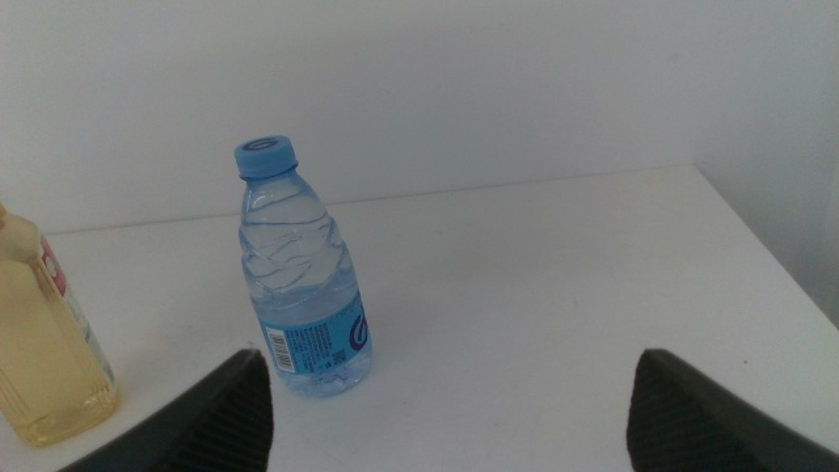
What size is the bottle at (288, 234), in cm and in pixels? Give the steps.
Actual size ~ 16.6 cm
Opposite edges: (261, 139), (334, 394)
Size in pixels = sqrt((334 - 261)**2 + (394 - 139)**2) = 265 px
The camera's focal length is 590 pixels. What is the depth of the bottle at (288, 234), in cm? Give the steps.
Distance from the camera = focal length * actual size / size in pixels = 590 * 16.6 / 265 = 37.0 cm
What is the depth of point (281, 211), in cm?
33.2
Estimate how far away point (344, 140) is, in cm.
62.8
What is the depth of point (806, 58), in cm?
55.7
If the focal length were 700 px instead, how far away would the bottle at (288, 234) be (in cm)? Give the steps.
Distance from the camera = focal length * actual size / size in pixels = 700 * 16.6 / 265 = 43.8 cm
